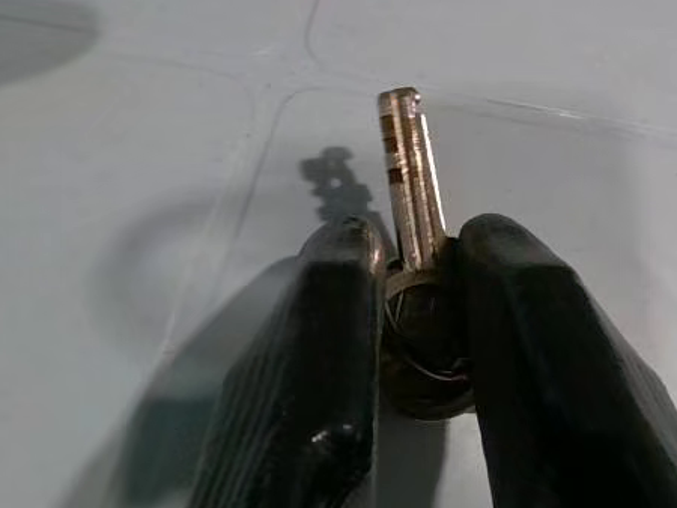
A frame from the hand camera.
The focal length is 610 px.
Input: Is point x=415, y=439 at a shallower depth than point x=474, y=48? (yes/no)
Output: yes
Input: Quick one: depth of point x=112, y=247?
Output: 10 centimetres
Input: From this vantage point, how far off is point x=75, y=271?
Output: 10 centimetres
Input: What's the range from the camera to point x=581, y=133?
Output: 13 centimetres
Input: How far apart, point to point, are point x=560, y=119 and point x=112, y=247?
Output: 10 centimetres
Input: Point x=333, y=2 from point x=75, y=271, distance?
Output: 8 centimetres
